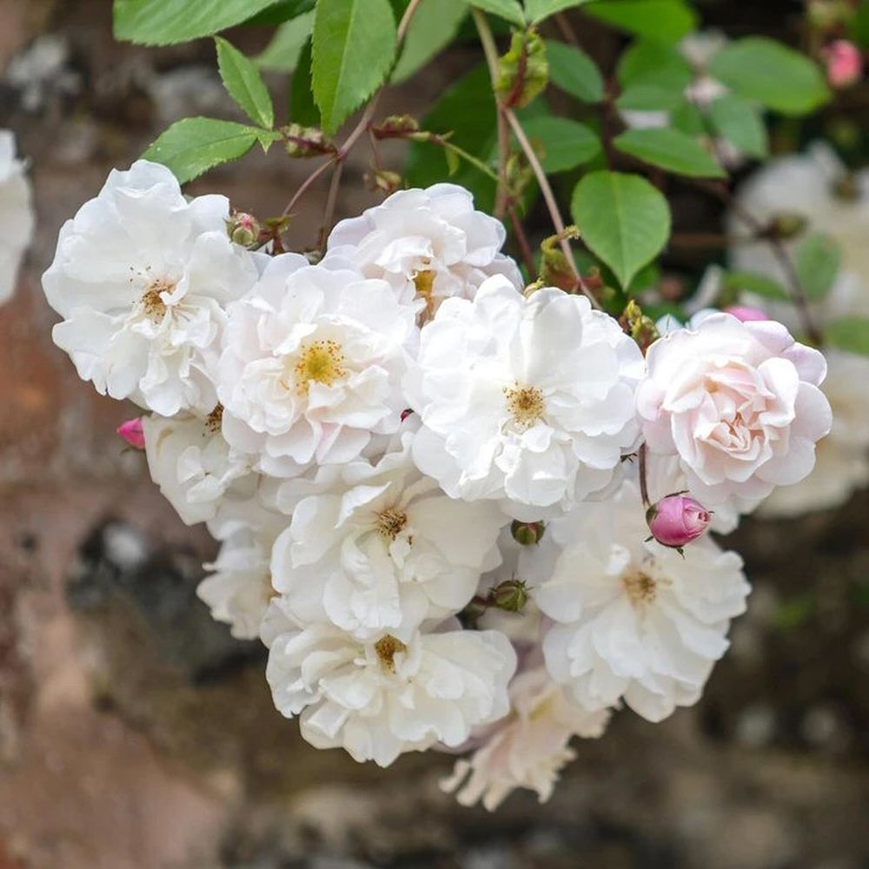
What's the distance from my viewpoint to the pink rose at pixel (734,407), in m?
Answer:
0.321 m
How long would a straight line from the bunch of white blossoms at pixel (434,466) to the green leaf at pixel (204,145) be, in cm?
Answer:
7.9 cm
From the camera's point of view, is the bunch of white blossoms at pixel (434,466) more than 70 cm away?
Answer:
no
